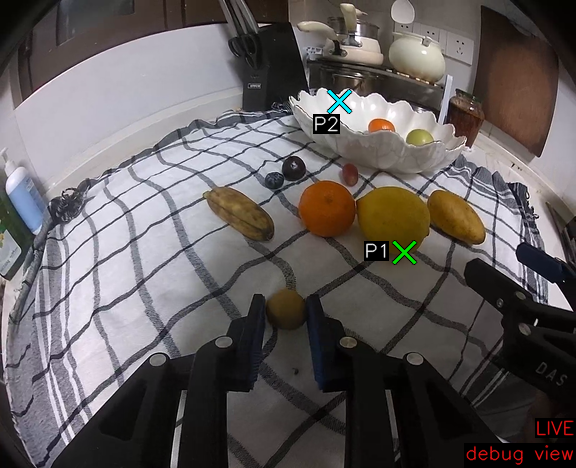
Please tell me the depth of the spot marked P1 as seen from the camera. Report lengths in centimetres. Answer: 15.8
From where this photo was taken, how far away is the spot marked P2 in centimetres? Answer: 36.9
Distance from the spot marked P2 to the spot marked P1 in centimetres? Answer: 36.1
